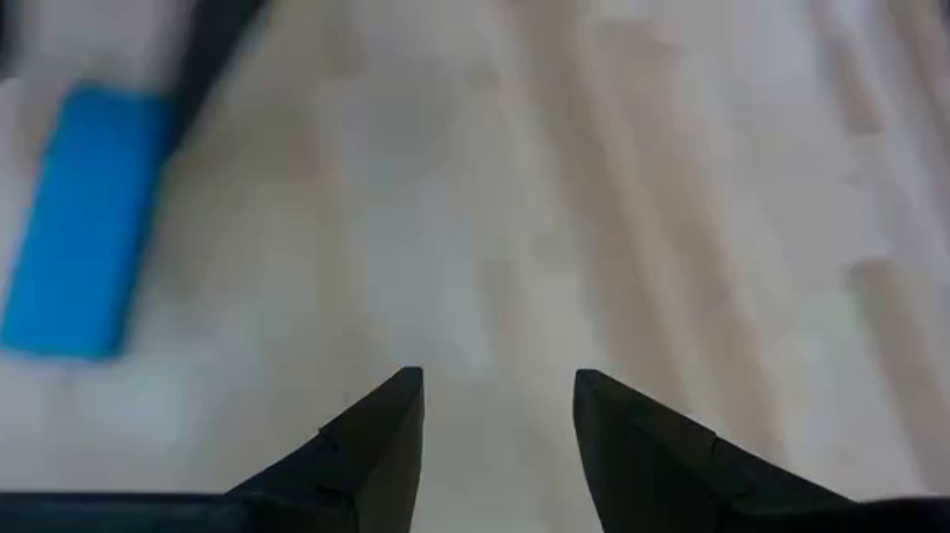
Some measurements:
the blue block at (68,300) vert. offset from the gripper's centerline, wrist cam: 10 mm up.
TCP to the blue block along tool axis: 23 mm.
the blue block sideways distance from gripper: 104 mm to the left.
